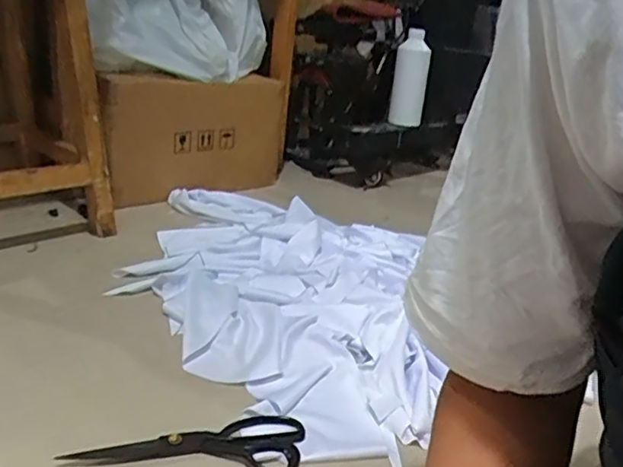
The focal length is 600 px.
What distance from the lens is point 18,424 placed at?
57.9 cm

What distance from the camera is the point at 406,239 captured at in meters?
1.072

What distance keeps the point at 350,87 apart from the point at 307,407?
1.010 metres

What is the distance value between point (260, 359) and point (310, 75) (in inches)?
39.92

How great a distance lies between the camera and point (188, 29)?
3.899ft

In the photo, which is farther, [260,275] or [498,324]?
[260,275]

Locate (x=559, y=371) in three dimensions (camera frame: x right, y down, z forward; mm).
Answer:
(142, 79, 344)

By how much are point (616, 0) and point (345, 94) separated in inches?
50.85

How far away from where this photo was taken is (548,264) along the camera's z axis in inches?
11.52

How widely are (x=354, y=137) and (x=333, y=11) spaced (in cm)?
28.9

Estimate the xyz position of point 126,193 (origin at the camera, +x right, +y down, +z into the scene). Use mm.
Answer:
(-349, -75, 1124)

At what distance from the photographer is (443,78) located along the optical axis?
150.8 centimetres

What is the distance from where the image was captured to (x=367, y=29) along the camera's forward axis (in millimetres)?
1461

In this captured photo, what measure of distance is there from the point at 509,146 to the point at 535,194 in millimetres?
28

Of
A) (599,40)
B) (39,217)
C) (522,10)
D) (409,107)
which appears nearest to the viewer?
(599,40)

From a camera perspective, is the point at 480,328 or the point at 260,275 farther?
the point at 260,275

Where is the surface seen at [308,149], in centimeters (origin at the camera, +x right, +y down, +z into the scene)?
(-0.7, -21.5, 152.7)

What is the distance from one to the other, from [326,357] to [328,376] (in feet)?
0.110

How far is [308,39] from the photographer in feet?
4.877

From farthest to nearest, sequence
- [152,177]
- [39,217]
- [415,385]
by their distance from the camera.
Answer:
[152,177] → [39,217] → [415,385]

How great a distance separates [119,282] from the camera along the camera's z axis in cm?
85.4

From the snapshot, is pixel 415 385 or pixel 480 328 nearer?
pixel 480 328

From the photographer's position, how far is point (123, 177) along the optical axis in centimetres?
109.9
